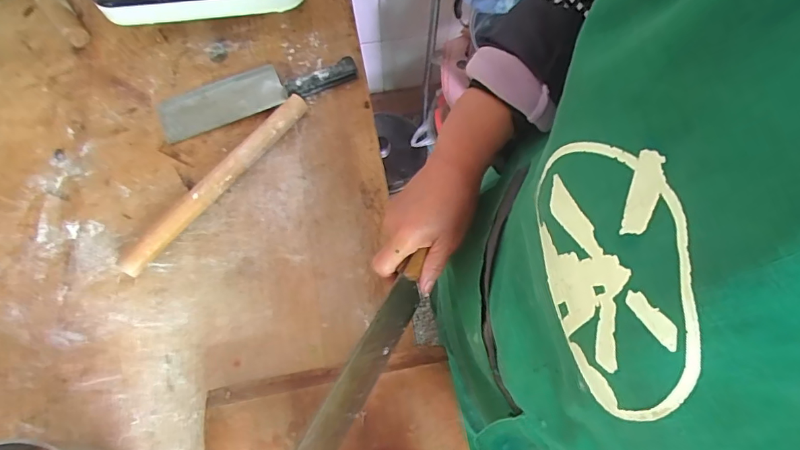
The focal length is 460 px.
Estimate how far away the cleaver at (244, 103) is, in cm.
62.5
